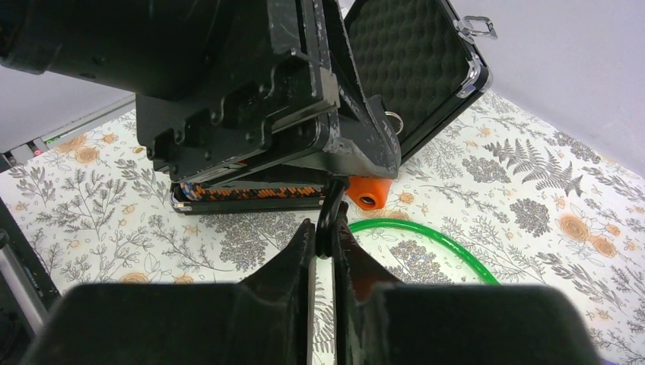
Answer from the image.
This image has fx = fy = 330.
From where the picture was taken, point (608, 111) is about 51 centimeters away.
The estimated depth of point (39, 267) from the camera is 37 centimeters.
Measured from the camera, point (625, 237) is 45 centimeters away.
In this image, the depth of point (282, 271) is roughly 9 centimeters.
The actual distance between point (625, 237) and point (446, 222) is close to 26 centimeters.
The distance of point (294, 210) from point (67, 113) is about 42 centimeters.
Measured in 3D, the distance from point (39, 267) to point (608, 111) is 81 centimeters.
